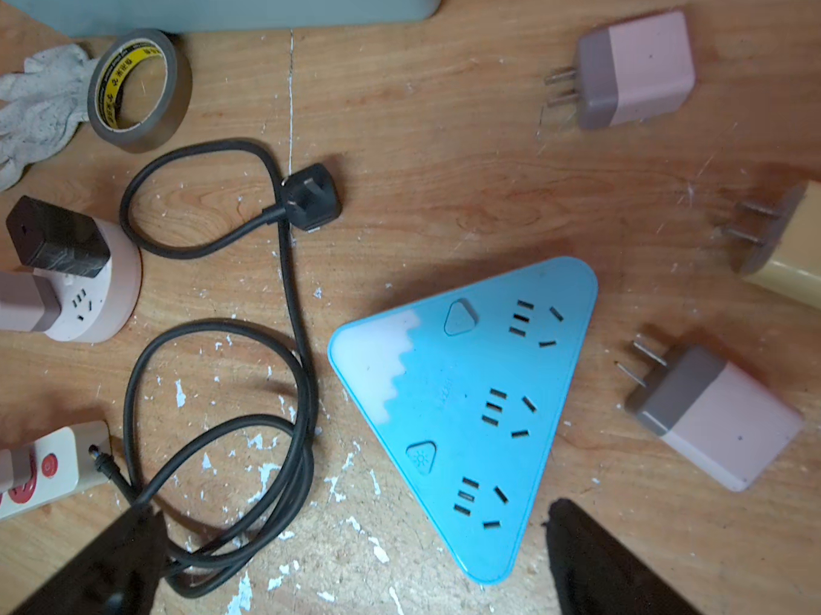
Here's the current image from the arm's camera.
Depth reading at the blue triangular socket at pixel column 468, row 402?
approx. 19.9 centimetres

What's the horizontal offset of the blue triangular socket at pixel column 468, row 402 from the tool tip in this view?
right: 5.6 centimetres

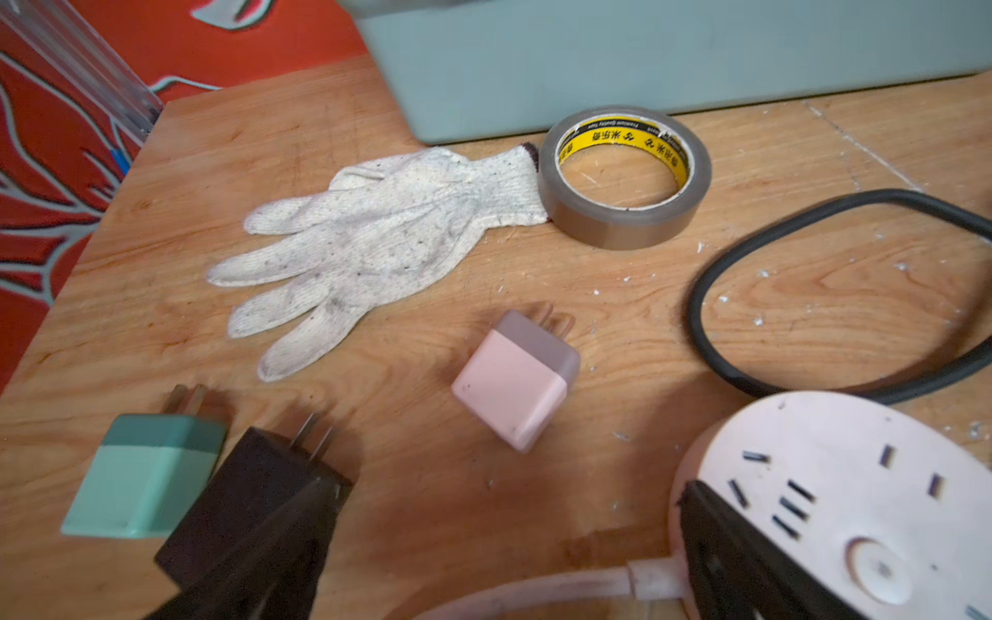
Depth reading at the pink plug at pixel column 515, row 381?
approx. 14.5 centimetres

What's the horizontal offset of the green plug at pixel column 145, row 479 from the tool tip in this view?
left: 15.2 centimetres

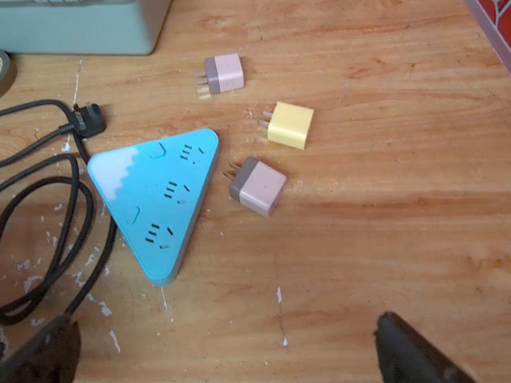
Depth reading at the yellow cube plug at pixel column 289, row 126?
approx. 33.4 centimetres

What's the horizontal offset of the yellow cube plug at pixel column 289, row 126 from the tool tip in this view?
right: 6.8 centimetres

